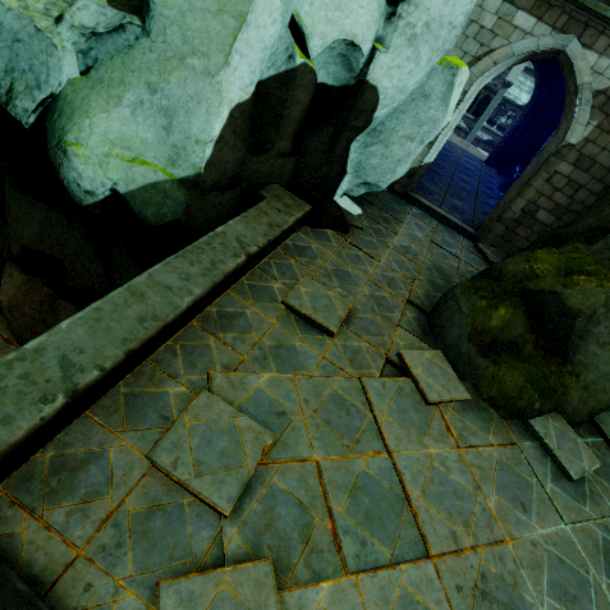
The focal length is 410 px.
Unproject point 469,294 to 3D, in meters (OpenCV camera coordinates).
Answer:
(3.12, -0.21, 7.75)

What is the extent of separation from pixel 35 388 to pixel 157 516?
166 centimetres

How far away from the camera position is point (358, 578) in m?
4.33

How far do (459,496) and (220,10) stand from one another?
7625 millimetres

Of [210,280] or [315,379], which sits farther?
[315,379]

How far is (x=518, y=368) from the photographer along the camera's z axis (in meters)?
7.38

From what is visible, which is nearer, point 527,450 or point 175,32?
point 175,32

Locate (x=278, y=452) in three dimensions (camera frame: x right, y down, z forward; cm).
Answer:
(-32, 173, 495)

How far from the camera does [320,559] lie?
14.3 feet

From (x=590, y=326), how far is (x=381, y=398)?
14.0 feet

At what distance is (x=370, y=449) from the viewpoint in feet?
18.2

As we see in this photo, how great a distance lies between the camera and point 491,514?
5.55 m

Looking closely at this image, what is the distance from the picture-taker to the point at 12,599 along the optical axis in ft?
10.4

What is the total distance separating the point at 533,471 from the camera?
256 inches

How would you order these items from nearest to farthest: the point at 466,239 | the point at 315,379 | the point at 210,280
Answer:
the point at 210,280 → the point at 315,379 → the point at 466,239

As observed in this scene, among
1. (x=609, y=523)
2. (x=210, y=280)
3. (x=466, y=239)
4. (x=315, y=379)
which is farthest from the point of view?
(x=466, y=239)

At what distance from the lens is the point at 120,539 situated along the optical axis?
12.4ft

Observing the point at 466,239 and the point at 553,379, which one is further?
the point at 466,239

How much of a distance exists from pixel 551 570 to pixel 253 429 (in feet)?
13.8

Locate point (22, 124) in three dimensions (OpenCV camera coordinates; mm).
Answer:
(-5328, -3412, 7534)

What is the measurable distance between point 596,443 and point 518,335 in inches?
96.0

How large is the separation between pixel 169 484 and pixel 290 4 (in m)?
7.05

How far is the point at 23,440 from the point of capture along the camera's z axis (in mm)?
3366
